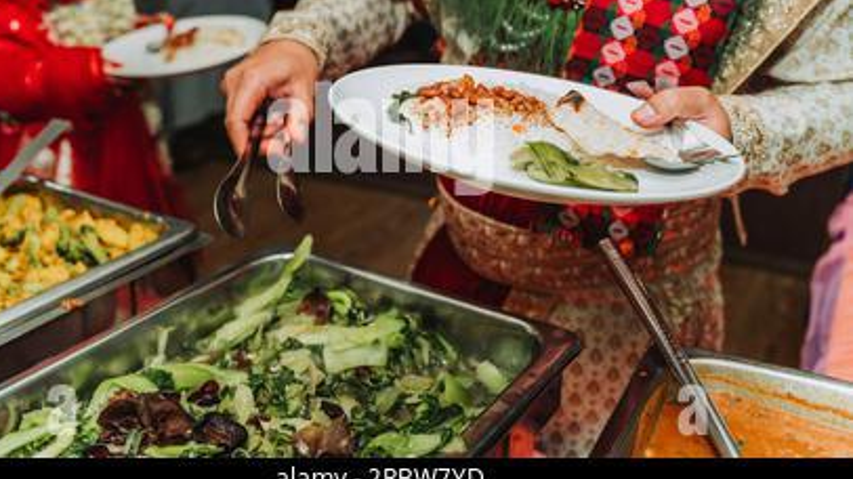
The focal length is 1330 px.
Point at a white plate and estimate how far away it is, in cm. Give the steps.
Location: (503, 141)
Edges: (330, 99), (734, 183)
Size in pixels = √((734 − 330)² + (183 − 99)²) = 413 px
Physical size ≈ 27.0 cm
Depth = focal length × physical size / size in pixels = 1330 × 27.0 / 413 = 86.9 cm
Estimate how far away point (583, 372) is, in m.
1.052
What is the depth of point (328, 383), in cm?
92.4
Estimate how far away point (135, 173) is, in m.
1.337
